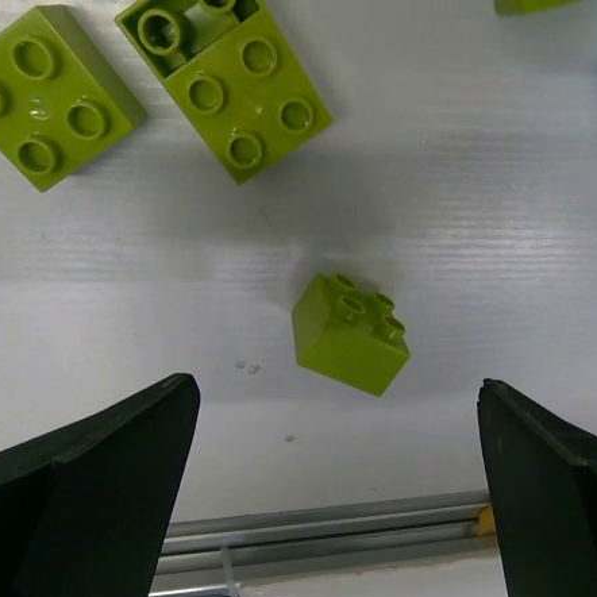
(1) How far left/right must the TCP travel to sit in line with the small lime brick @ (38, 88), in inches? Return JSON. Use signs: + is right.
Solution: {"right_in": -3}
